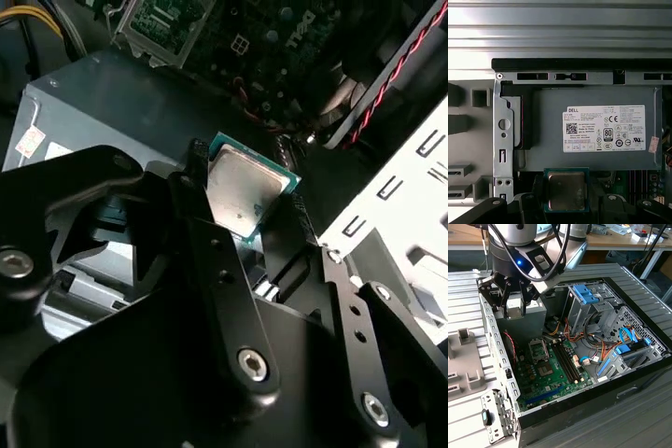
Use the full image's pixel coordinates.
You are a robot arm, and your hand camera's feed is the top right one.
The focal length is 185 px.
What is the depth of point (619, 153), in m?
0.17
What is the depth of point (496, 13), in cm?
32.9
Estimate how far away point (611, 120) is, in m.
0.17
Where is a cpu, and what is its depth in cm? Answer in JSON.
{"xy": [566, 191], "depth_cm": 14.8}
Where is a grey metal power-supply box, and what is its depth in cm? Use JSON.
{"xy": [589, 128], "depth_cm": 17.2}
